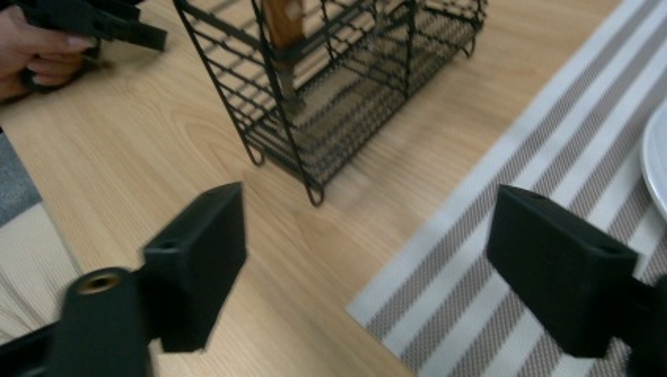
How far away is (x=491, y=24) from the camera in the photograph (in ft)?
1.097

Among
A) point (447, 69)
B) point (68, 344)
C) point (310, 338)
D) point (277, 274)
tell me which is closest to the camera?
point (68, 344)

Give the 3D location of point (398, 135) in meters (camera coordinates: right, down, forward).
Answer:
(0.051, -0.041, 0.265)

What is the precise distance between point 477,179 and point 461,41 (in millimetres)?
155

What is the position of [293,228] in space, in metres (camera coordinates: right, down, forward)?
(-0.027, 0.027, 0.230)

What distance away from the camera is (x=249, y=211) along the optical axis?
0.244 metres

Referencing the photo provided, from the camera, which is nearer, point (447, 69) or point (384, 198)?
point (384, 198)

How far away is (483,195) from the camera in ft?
0.735

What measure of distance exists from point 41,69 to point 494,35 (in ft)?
1.474

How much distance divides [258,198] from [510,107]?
20.6cm

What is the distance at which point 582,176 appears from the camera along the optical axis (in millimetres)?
222

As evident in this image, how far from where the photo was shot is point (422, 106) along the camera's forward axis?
281 mm

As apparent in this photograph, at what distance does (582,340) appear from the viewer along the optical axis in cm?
6.8

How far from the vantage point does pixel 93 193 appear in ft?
0.905

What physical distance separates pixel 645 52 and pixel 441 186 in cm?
22.0

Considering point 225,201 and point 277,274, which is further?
point 277,274

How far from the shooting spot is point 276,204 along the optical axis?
24.3 centimetres
